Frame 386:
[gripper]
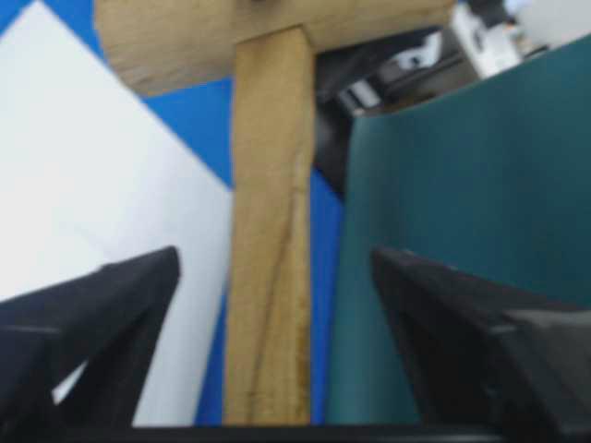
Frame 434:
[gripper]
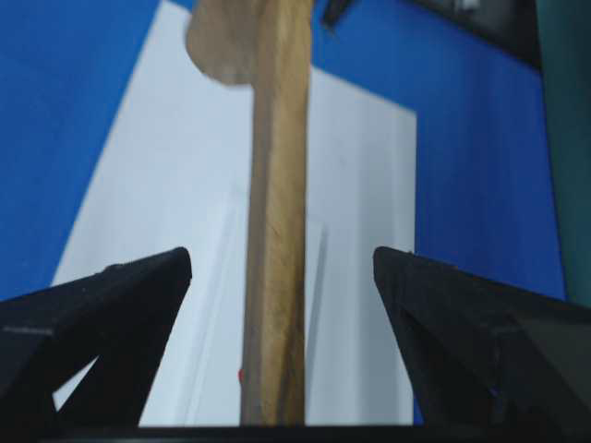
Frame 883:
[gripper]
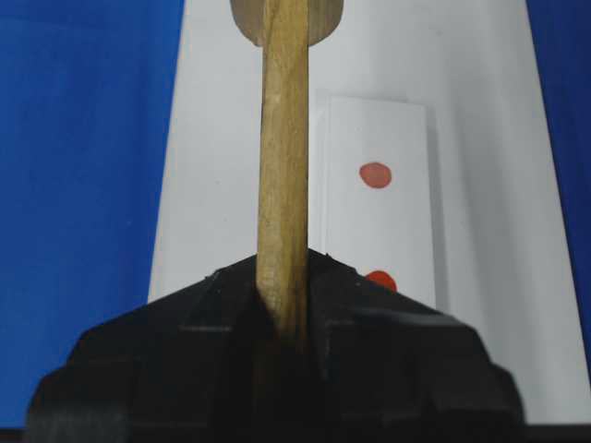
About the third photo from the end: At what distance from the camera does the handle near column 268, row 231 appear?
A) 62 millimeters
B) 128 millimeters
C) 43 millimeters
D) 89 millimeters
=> B
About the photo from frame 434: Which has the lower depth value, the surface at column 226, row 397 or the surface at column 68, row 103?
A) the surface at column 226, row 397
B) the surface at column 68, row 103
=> A
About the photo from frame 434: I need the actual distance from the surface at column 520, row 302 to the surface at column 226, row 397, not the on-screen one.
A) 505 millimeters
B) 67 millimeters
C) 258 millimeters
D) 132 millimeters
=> C
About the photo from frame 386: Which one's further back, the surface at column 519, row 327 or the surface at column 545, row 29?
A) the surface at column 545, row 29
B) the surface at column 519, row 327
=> A
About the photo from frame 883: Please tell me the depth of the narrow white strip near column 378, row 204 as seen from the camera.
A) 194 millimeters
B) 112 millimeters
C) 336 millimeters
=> C
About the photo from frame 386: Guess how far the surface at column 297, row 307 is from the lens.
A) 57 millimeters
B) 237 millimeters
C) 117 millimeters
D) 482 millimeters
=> C
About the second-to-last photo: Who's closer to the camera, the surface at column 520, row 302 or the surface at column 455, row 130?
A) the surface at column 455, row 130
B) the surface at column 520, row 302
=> B
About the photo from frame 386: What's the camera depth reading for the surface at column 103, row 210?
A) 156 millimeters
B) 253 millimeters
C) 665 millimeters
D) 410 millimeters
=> D
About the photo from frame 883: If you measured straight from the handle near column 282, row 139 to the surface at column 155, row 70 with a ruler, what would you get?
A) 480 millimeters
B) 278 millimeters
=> B
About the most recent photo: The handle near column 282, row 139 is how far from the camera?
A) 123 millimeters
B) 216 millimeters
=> A
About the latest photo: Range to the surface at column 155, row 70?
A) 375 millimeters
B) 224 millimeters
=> A
